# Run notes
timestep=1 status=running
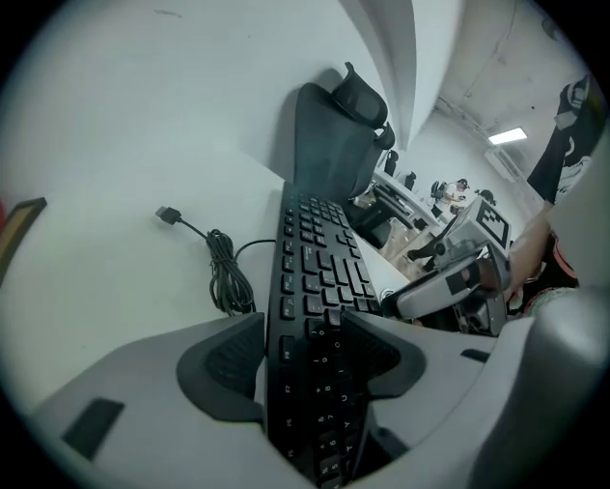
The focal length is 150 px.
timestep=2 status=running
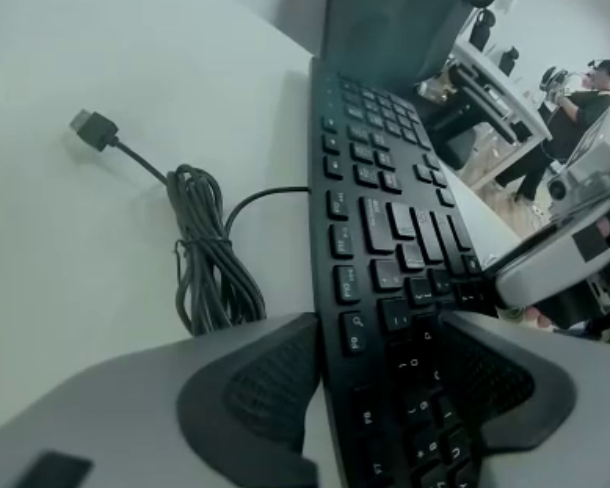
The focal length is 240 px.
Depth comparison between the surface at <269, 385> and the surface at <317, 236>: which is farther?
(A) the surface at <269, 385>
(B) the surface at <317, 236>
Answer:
B
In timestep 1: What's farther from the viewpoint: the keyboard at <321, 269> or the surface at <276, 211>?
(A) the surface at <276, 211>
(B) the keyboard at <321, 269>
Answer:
A
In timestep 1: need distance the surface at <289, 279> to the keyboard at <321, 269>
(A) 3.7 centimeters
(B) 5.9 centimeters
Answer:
A
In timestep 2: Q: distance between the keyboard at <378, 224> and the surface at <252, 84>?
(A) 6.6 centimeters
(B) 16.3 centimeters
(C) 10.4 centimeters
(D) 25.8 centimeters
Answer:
B
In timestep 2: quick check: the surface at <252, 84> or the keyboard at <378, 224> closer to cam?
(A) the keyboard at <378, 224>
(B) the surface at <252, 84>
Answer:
A
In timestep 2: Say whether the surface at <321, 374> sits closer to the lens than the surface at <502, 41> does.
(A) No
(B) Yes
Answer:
B
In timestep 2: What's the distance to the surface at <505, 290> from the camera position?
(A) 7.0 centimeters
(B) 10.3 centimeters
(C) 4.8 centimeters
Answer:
B
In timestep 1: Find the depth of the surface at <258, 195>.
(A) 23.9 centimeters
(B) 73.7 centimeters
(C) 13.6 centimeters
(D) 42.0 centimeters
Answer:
A
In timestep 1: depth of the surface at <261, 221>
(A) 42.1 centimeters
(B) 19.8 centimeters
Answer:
B
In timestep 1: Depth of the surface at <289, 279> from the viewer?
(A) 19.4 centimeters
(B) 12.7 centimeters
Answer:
B
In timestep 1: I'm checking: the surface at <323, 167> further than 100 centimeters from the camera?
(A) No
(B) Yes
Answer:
A
